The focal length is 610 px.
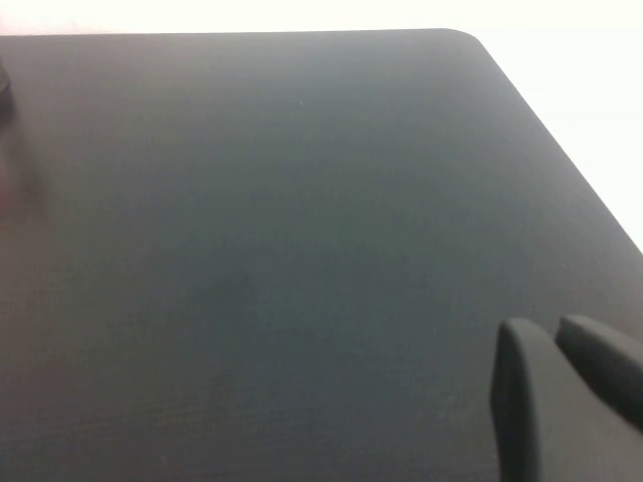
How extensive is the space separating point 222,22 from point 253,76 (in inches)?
4.00

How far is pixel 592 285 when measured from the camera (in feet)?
1.161

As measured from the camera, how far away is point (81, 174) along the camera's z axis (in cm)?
40.6

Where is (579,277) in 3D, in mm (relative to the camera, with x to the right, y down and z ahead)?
(151, 14, 358)

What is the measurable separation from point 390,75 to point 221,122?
172mm

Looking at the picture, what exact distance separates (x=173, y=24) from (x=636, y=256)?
458 mm

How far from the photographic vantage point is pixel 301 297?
0.333 metres

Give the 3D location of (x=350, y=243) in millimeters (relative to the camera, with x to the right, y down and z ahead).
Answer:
(19, -6, 369)

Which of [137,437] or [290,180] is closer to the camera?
[137,437]

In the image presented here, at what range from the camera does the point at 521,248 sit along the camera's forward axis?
0.375 m

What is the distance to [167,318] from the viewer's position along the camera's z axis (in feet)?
1.038

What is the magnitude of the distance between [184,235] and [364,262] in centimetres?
10.9

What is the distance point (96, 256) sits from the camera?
34.7 cm

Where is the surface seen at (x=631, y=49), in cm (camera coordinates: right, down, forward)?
(26.4, -17.3, 52.0)

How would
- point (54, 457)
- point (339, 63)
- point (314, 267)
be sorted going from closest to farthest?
point (54, 457), point (314, 267), point (339, 63)

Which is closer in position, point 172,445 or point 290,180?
point 172,445

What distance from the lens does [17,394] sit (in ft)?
0.910

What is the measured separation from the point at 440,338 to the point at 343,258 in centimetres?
7.7

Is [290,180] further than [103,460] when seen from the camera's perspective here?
Yes

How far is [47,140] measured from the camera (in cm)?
43.6

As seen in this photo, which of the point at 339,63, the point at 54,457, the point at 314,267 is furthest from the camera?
the point at 339,63

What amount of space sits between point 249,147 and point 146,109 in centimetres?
9.6

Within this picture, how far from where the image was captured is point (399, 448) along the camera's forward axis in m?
0.268
